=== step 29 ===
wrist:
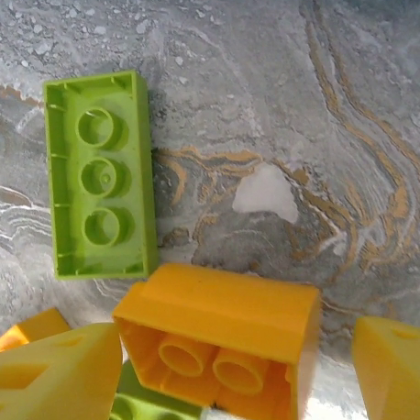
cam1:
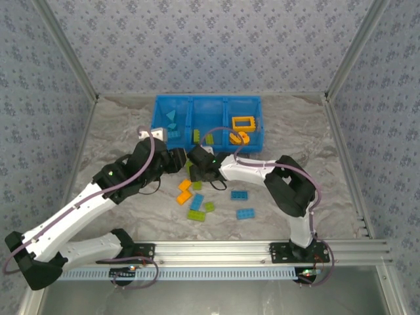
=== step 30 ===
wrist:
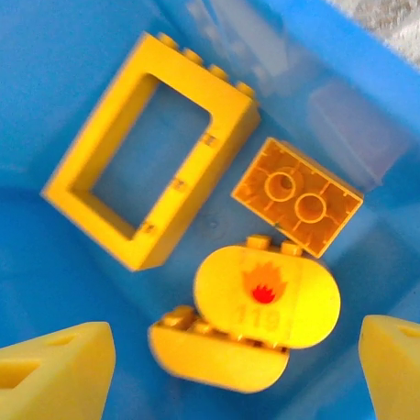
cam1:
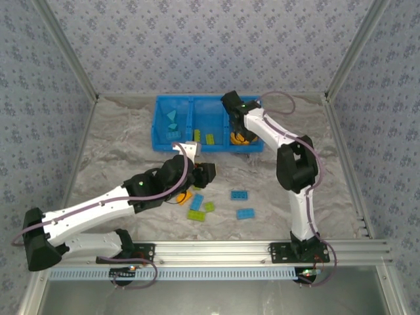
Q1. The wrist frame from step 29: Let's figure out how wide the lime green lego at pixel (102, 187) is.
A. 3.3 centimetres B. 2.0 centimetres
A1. A

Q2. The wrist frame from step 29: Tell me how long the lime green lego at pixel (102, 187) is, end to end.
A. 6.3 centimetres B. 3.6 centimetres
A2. A

